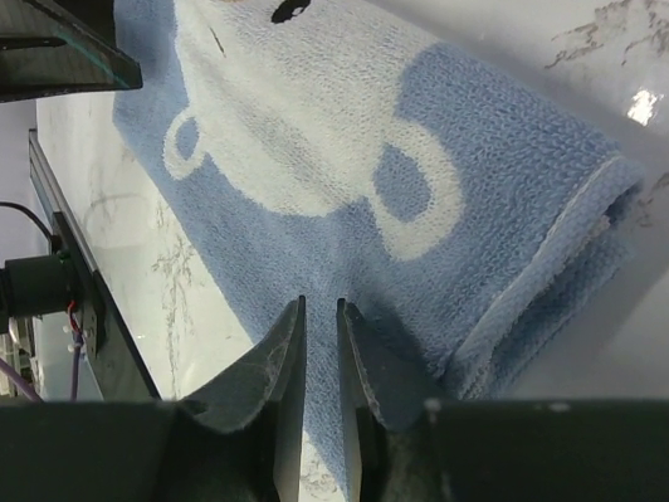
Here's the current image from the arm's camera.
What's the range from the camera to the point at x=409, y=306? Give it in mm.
about 127 mm
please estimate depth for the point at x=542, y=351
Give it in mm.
about 120 mm
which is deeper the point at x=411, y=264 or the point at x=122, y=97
the point at x=122, y=97
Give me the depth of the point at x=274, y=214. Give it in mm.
about 174 mm
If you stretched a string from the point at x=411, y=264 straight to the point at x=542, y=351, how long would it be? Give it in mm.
about 38 mm
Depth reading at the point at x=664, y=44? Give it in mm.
about 93 mm
